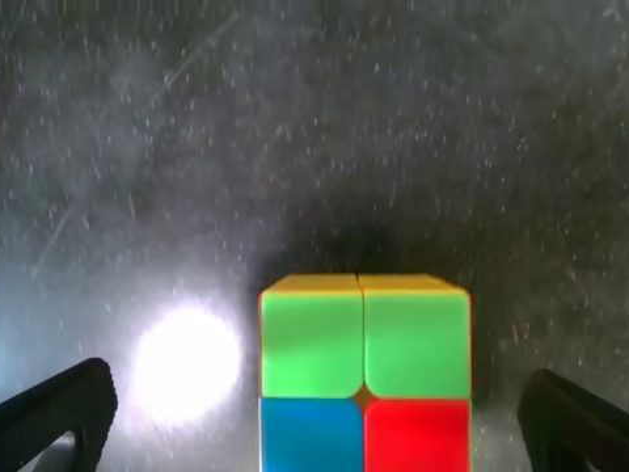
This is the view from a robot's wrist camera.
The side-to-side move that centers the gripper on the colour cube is 1.1 cm right.
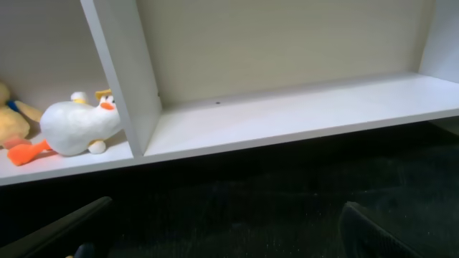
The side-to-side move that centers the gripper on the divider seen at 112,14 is 13.6 cm left.
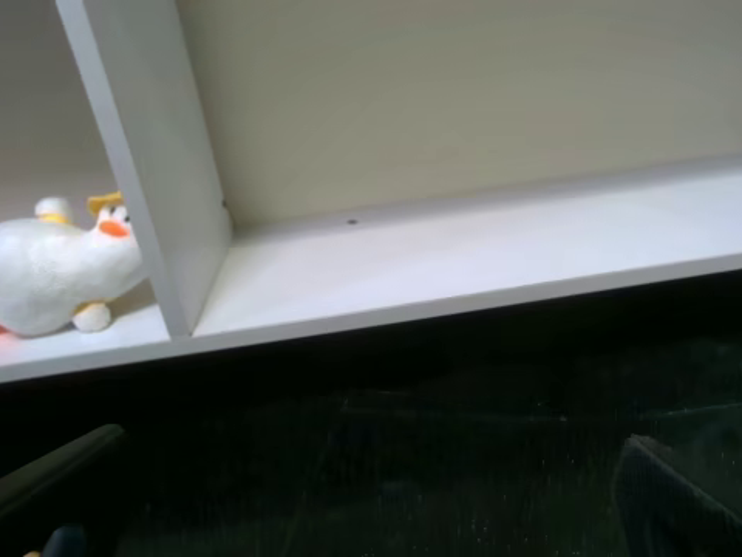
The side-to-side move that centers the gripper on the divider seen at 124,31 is 13.6 cm left.
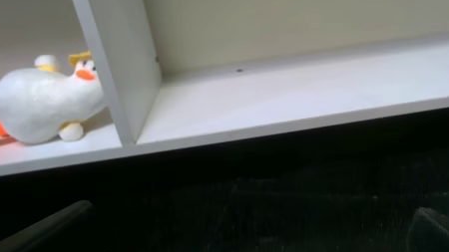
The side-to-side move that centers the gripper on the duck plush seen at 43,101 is 19.7 cm left.
